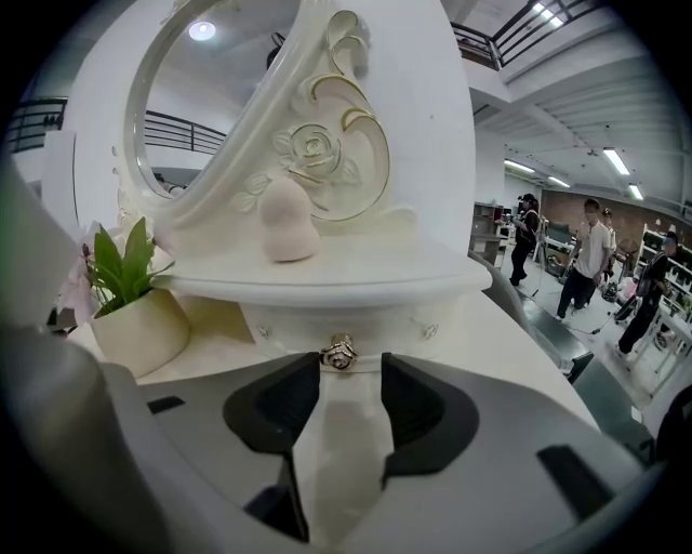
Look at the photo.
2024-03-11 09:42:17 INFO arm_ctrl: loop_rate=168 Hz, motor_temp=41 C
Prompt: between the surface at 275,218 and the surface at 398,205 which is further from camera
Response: the surface at 398,205

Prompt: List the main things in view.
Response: Gripper, mirror, drawer, sponge, potted plant, people

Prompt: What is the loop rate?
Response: 168 Hz

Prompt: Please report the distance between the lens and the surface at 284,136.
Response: 6 in

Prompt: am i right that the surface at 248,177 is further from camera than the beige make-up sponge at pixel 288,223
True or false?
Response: true

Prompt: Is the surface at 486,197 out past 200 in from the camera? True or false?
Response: false

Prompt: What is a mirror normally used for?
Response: Seeing your own reflection

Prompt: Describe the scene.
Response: A gripper points at a small drawer with an ornate knob on a white dressing table, with a pale pink sponge on the shelf above and a potted plant to the left. A carved mirror with gold trim rises behind it. On the right, several people are in a large, bright indoor workspace with strip lights on the ceiling.

